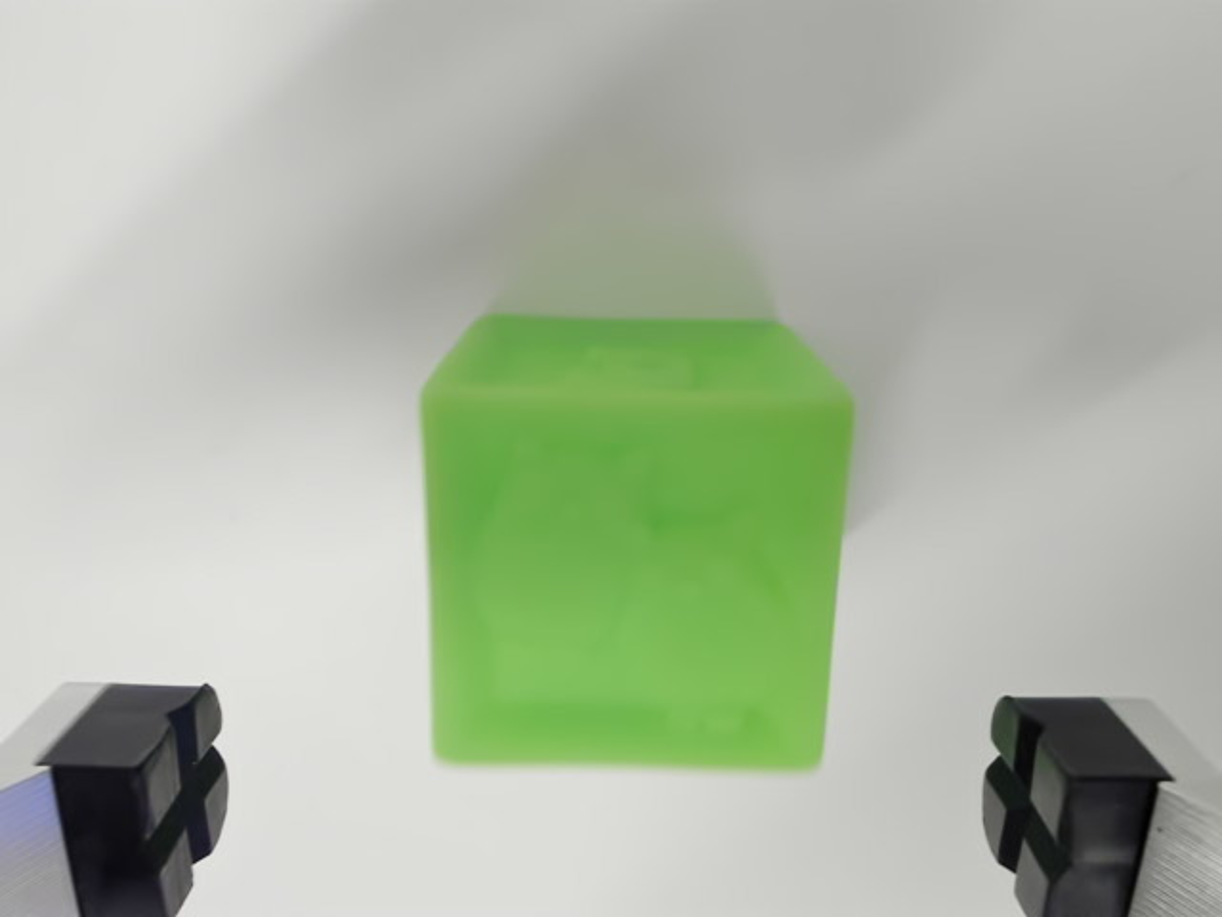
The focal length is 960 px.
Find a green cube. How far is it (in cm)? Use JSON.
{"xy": [638, 478], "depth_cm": 12.5}
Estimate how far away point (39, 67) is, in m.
0.160
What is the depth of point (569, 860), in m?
0.206
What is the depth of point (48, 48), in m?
0.159
